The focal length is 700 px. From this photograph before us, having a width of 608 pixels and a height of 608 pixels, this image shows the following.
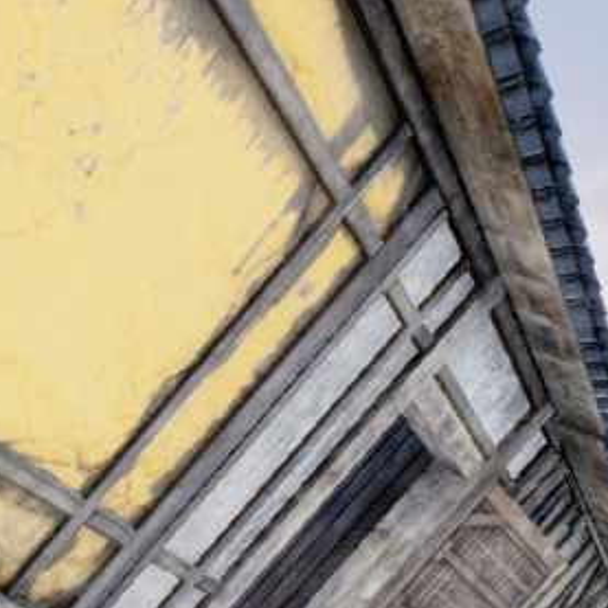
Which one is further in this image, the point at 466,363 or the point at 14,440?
the point at 466,363

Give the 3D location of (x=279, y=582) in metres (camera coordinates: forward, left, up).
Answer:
(5.77, 0.19, -2.39)

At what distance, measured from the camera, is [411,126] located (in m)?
3.37

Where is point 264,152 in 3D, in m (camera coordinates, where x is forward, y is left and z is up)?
(2.96, 0.18, 0.56)

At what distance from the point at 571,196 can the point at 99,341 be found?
196 centimetres

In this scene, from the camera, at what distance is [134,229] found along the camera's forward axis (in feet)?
8.77

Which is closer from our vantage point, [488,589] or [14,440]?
[14,440]

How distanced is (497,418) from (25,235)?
3.48m

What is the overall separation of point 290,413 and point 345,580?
1.90 meters

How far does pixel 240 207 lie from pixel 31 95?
951 millimetres

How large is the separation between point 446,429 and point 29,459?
107 inches

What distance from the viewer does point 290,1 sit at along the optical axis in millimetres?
2825

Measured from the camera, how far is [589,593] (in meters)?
7.36

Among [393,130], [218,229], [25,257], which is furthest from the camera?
[393,130]

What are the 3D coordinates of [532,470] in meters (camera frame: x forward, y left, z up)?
(5.44, -1.63, -1.26)

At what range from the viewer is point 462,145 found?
10.9ft

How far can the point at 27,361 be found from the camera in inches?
99.5

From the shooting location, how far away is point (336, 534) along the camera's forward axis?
5847 mm

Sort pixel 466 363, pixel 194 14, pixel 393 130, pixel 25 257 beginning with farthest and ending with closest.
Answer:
pixel 466 363 > pixel 393 130 > pixel 194 14 > pixel 25 257

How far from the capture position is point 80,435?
2.79 metres

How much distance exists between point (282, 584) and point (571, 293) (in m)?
3.46

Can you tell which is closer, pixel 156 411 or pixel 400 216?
pixel 156 411

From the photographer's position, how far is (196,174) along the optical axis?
9.12ft
